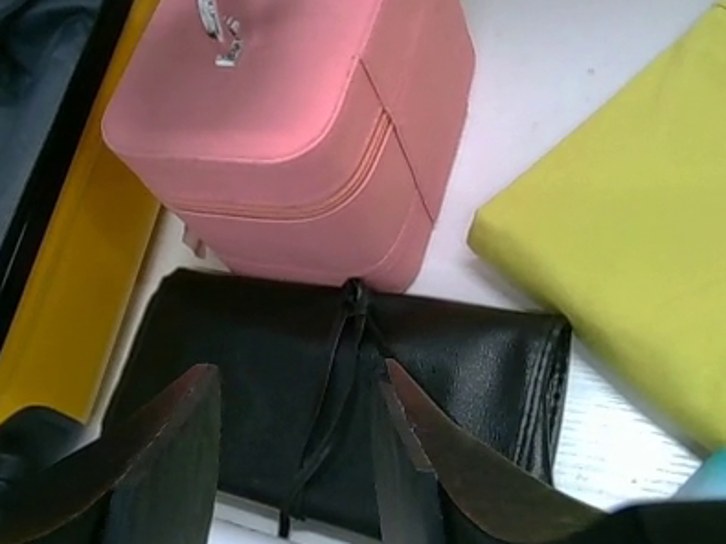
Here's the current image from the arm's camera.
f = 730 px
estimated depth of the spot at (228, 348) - 0.379m
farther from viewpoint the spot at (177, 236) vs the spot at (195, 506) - the spot at (177, 236)
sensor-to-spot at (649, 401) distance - 0.332m
